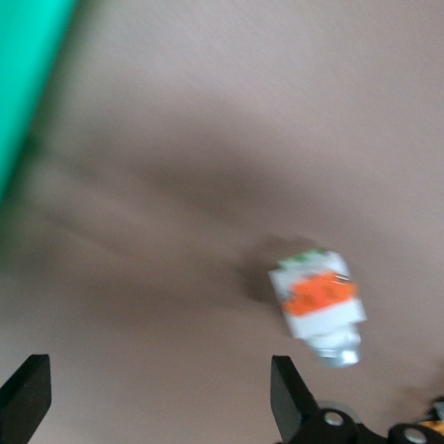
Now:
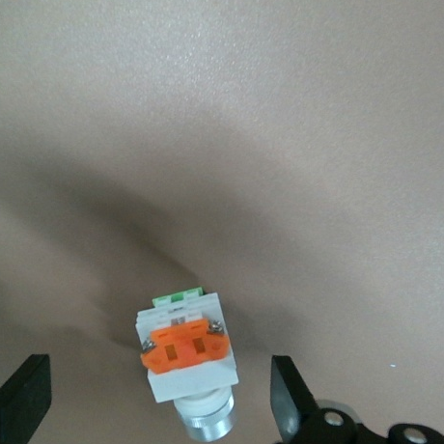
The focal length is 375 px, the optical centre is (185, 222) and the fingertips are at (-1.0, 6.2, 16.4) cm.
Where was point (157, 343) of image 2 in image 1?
[293, 293]
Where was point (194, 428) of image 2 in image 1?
[325, 357]
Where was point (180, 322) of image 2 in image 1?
[309, 275]
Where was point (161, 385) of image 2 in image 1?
[300, 324]
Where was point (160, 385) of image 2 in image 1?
[300, 324]
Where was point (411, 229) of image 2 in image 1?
out of view
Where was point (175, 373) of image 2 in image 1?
[311, 314]
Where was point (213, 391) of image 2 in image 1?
[342, 329]
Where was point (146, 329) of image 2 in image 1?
[281, 283]
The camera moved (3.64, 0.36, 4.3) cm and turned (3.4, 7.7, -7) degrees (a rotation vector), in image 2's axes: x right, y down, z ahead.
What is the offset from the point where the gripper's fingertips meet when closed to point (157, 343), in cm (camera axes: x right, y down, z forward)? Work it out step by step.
Same point in image 1: (293, 293)
Lens distortion: small
Corrected for the turn = (293, 293) rotated by (-3.4, -7.7, 7) degrees = (231, 324)
Shift in x = 231 - 157 = 74 px
Pixels from centre = 231 - 185 = 46 px
Depth = (focal length × move right - pixels from centre × move ahead) / shift = (375 × 3.64 - 46 × 4.3) / 74 = (1365 - 197.8) / 74 = 1167.2 / 74 = 15.8 cm
Right of the camera = (x - centre x) × depth / focal length = (157 - 185) × 15.8 / 375 = -1.2 cm
Down from the camera = (y - centre y) × depth / focal length = (343 - 222) × 15.8 / 375 = 5.1 cm
Offset = (right, down, depth) - fingertips = (-1.2, 5.1, 15.8) - (-1.0, 6.2, 16.4) = (-0.2, -1.1, -0.6) cm
Would the fingertips close on that exact spot? maybe
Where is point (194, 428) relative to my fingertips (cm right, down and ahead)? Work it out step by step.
Same point in image 1: (325, 357)
Lens distortion: small
Corrected for the turn = (325, 357) rotated by (-3.4, -7.7, 7) degrees = (254, 390)
Shift in x = 254 - 194 = 60 px
Pixels from centre = 254 - 185 = 69 px
Depth = (focal length × move right - pixels from centre × move ahead) / shift = (375 × 3.64 - 69 × 4.3) / 60 = (1365 - 296.7) / 60 = 1068.3 / 60 = 17.8 cm
Right of the camera = (x - centre x) × depth / focal length = (194 - 185) × 17.8 / 375 = 0.4 cm
Down from the camera = (y - centre y) × depth / focal length = (428 - 222) × 17.8 / 375 = 9.8 cm
Offset = (right, down, depth) - fingertips = (0.4, 9.8, 17.8) - (-1.0, 6.2, 16.4) = (1.4, 3.6, 1.4) cm
Would the fingertips close on that exact spot? no
